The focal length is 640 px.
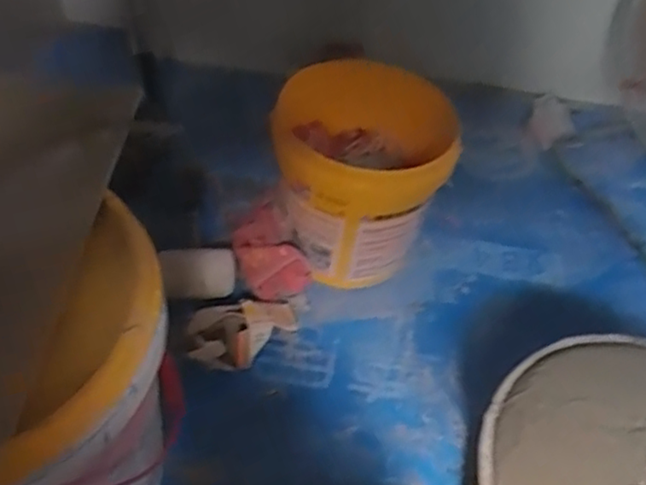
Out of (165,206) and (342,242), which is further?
(165,206)

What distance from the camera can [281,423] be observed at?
0.79 metres

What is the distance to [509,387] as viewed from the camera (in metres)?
0.57

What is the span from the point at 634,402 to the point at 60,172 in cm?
54.9

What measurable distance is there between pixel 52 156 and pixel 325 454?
0.46m

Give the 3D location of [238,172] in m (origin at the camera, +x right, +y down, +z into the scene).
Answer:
(-0.144, -0.120, 1.096)

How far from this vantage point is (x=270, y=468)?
0.76m

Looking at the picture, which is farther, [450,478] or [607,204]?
[607,204]

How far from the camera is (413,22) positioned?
70.04 inches

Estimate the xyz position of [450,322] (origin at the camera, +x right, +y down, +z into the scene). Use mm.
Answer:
(184, 116, 930)

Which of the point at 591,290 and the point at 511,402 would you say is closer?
the point at 511,402

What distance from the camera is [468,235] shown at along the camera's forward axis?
1045 millimetres

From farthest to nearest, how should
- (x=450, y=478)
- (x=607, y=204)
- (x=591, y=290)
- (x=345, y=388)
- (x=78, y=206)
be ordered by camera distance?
(x=607, y=204)
(x=591, y=290)
(x=345, y=388)
(x=450, y=478)
(x=78, y=206)

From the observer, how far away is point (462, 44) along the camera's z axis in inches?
73.08

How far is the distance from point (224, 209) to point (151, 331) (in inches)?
22.64

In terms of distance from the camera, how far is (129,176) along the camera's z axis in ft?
3.08

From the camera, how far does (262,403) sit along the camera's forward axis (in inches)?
31.46

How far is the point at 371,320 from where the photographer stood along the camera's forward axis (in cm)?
92.0

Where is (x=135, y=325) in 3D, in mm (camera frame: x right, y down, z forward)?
(-136, 60, 466)

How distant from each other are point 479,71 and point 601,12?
363mm

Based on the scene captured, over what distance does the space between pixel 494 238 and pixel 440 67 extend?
3.307 ft

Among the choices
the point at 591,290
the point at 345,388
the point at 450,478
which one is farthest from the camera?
the point at 591,290

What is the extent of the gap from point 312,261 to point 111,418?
494 millimetres
